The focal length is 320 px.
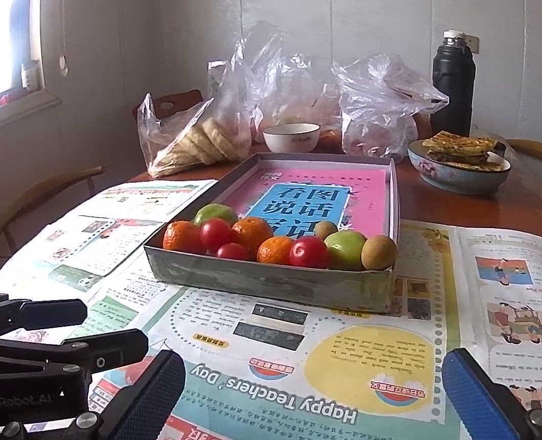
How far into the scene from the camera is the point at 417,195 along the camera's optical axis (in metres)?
0.424

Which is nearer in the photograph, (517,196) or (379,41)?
(517,196)

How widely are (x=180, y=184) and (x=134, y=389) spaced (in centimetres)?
50.7

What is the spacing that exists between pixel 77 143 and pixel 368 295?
125.3 centimetres

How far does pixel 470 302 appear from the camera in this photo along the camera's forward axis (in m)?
0.220

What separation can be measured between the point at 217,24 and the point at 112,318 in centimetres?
141.5

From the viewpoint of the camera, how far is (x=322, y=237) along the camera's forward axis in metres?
0.300

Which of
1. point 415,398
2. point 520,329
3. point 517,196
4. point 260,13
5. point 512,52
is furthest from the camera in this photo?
point 260,13

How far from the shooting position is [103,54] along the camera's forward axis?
3.546 ft

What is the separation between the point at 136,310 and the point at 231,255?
0.347 feet

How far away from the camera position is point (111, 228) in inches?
16.68

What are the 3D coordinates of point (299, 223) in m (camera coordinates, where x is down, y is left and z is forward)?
(0.004, -0.032, 0.352)

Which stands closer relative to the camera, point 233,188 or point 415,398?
point 415,398

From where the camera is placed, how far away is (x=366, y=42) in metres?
1.073

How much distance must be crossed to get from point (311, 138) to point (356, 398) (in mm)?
502

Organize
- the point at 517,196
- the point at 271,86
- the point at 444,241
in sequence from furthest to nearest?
the point at 271,86
the point at 517,196
the point at 444,241

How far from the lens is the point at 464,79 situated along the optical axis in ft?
1.808

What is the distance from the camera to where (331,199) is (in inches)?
15.87

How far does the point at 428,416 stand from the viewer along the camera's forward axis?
14.1 cm

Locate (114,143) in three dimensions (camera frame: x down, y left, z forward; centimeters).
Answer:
(-35.1, 69.5, 124.0)

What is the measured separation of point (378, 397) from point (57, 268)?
0.398m

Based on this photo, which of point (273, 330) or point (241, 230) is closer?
point (273, 330)

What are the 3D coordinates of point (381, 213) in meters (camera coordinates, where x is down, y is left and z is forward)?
(-0.009, -0.130, 0.356)
